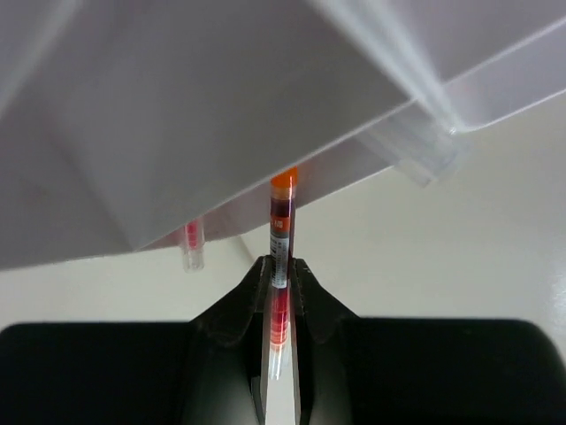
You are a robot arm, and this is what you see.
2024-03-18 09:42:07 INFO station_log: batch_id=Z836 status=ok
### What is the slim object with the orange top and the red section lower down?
It looks like a thin tube or pen-shaped item with a pale band around its middle.

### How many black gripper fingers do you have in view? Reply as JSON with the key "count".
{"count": 2}

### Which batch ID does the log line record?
The log line records batch ID Z836.

### From the camera, how far is the spot at pixel <413, 174>?
About 0.321 meters.

### Depth to the spot at pixel <98, 276>, please.
About 0.496 meters.

### How far into the scene is the spot at pixel <310, 276>, counting from the camera?
About 0.111 meters.

### Where along the depth axis is the spot seen at <283, 226>, counting from the camera?
About 0.140 meters.

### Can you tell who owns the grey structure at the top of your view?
No, the photo can't show that.

